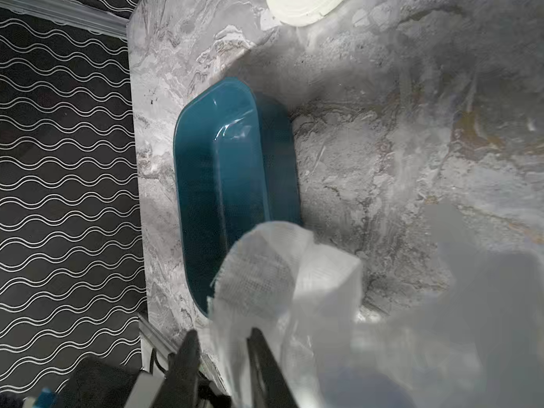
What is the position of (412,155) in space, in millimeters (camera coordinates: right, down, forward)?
(101, -34, 216)

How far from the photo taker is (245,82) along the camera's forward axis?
32.7 cm

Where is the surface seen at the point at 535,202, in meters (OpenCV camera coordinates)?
(0.146, -0.002, 0.179)

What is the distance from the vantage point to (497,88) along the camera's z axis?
7.21 inches

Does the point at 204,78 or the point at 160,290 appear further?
the point at 160,290

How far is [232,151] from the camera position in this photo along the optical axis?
1.148 ft

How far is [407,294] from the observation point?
0.23m

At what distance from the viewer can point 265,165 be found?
0.23m

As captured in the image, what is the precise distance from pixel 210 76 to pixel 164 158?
0.20 meters

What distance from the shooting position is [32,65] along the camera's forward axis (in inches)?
19.56

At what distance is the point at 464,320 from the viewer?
0.20 metres

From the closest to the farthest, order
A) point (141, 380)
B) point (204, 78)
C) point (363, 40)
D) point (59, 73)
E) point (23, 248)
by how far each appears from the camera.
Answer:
point (141, 380)
point (363, 40)
point (204, 78)
point (23, 248)
point (59, 73)

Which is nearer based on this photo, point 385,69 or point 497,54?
point 497,54

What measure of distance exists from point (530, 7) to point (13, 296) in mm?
811

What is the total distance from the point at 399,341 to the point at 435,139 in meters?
0.14

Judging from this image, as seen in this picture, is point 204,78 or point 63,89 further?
point 63,89

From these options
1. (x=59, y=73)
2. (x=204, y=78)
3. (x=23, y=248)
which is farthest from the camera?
(x=59, y=73)

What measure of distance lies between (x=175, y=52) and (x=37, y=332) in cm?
63.3

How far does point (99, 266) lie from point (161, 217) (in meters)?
0.25

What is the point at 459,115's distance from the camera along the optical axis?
0.20 m

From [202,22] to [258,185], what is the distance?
256 millimetres

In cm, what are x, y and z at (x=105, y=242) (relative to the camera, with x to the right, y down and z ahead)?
(-43.2, 9.3, 61.4)

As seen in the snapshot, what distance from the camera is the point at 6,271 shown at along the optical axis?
1.533ft
